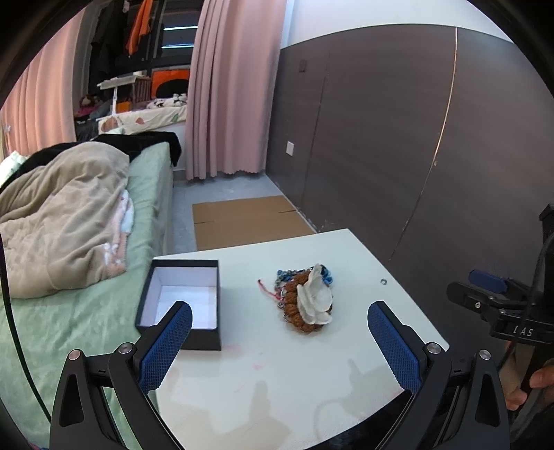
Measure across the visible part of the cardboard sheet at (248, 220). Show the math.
Real span ≈ 66.4 cm
Endpoints: (194, 227), (299, 214)
Apparent span = √((299 − 194)² + (227 − 214)²) = 106 px
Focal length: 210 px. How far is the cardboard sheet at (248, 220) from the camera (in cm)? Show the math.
Distance from the camera = focal length × real span / apparent span = 210 × 66.4 / 106 = 131.5 cm
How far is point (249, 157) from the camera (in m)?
1.657
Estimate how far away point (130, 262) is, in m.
0.341
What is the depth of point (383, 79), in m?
0.593
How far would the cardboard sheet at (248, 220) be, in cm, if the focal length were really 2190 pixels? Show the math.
Distance from the camera = focal length × real span / apparent span = 2190 × 66.4 / 106 = 1371.8 cm
